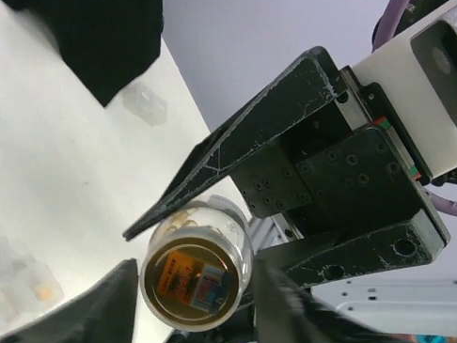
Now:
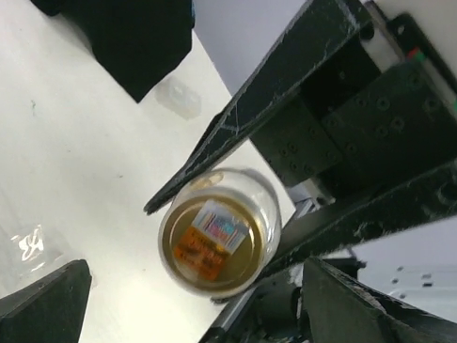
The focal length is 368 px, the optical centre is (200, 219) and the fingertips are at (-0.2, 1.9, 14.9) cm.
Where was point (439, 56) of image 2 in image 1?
[402, 125]
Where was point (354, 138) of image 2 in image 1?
[323, 185]
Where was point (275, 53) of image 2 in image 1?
[260, 105]
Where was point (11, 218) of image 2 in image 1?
out of view
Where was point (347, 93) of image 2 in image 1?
[320, 142]
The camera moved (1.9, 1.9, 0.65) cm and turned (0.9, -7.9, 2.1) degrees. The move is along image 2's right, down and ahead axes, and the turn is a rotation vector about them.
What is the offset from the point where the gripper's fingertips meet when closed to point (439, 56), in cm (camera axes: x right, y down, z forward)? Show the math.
Match in image 1: (402, 125)
Lens distortion: small
Corrected for the turn = (402, 125) rotated by (-0.9, 7.9, -2.1) degrees = (469, 114)
Disparity in y = 114 - 56 = 58 px
Pixels from centre = 114 - 219 = -105 px
Depth = (focal length * move down - pixels from centre * move ahead) / disparity = (368 * 1.9 - (-105) * 0.65) / 58 = (699.2 - (-68.25)) / 58 = 767.45 / 58 = 13.2 cm
Right of the camera = (x - centre x) * depth / focal length = (439 - 200) * 13.2 / 368 = 8.6 cm
Down from the camera = (y - centre y) * depth / focal length = (56 - 219) * 13.2 / 368 = -5.8 cm
From the fingertips = (right, down, depth) - fingertips = (8.6, -5.8, 13.2) - (-0.2, 1.9, 14.9) = (8.8, -7.7, -1.7) cm
If I closed now, would that point be between the fingertips? no
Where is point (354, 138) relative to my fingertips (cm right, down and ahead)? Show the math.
Match in image 1: (323, 185)
Lens distortion: small
Corrected for the turn = (323, 185) rotated by (-0.9, 7.9, -2.1) degrees = (381, 183)
Disparity in y = 183 - 138 = 45 px
Pixels from centre = 183 - 219 = -36 px
Depth = (focal length * move down - pixels from centre * move ahead) / disparity = (368 * 1.9 - (-36) * 0.65) / 45 = (699.2 - (-23.4)) / 45 = 722.6 / 45 = 16.1 cm
Right of the camera = (x - centre x) * depth / focal length = (354 - 200) * 16.1 / 368 = 6.7 cm
Down from the camera = (y - centre y) * depth / focal length = (138 - 219) * 16.1 / 368 = -3.5 cm
From the fingertips = (right, down, depth) - fingertips = (6.7, -3.5, 16.1) - (-0.2, 1.9, 14.9) = (6.9, -5.4, 1.2) cm
If I closed now, would that point be between the fingertips? no
